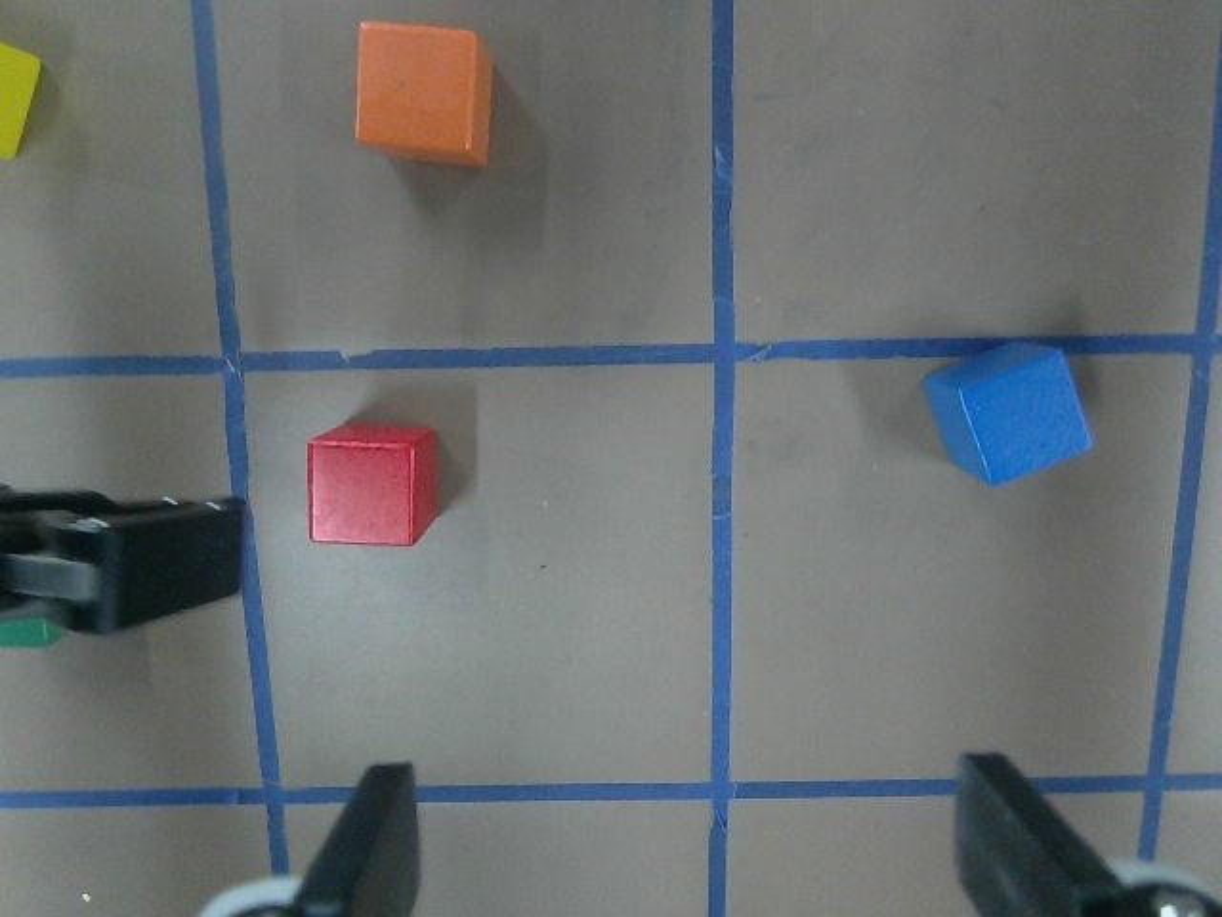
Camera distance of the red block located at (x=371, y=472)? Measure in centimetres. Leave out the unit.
39.7
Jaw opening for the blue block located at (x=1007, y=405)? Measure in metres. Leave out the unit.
0.062
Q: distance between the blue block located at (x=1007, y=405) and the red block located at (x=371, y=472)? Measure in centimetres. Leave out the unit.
28.5
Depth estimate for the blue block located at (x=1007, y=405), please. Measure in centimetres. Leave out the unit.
39.2
